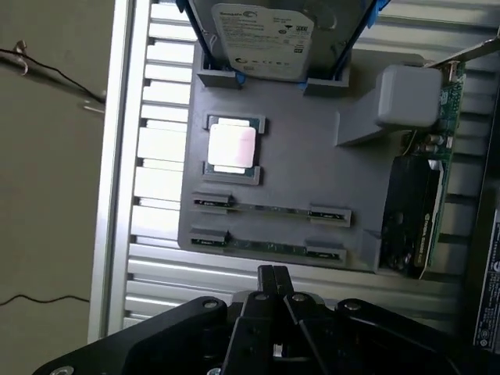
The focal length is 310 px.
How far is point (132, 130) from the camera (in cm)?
31.0
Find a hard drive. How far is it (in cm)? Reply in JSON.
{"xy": [292, 41], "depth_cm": 20.5}
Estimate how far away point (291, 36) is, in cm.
19.8
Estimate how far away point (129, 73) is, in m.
0.31
